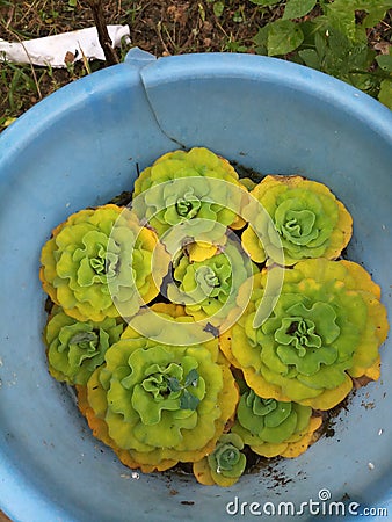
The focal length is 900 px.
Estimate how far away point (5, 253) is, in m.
0.838
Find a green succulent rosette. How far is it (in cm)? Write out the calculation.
Position in the image: (161, 397)
Edges: (94, 433), (226, 361)
Apparent span = √((226 − 94)² + (433 − 361)²) = 150 px
True span ≈ 13.6 cm
Depth = focal length × true span / apparent span = 900 × 13.6 / 150 = 81.6 cm
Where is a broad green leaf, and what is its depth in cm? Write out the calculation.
Position in the image: (283, 37)
Edges: (268, 50), (297, 26)
Apparent span = √((297 − 268)² + (50 − 26)²) = 38 px
True span ≈ 4.1 cm
Depth = focal length × true span / apparent span = 900 × 4.1 / 38 = 97.1 cm
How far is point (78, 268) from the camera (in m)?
0.830
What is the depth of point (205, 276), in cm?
84.2
